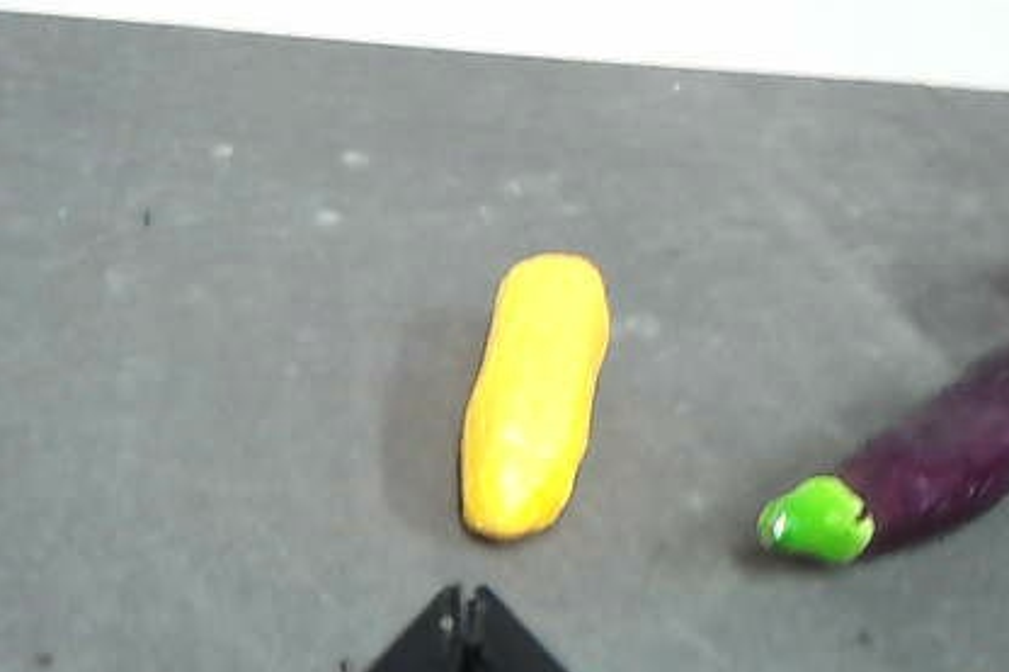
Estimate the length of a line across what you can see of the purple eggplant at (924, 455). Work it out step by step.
True size ≈ 3.7 cm
Endpoints: (900, 420), (968, 520)
Size in the image = √((968 - 900)² + (520 - 420)²) = 121 px
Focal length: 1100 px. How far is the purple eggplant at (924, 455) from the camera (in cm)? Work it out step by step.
Depth = focal length · true size / size in the image = 1100 · 3.7 / 121 = 33.6 cm
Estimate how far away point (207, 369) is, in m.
0.378
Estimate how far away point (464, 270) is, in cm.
46.5
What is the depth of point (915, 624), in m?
0.318
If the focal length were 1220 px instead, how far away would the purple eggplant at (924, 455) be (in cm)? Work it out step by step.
Depth = focal length · true size / size in the image = 1220 · 3.7 / 121 = 37.3 cm
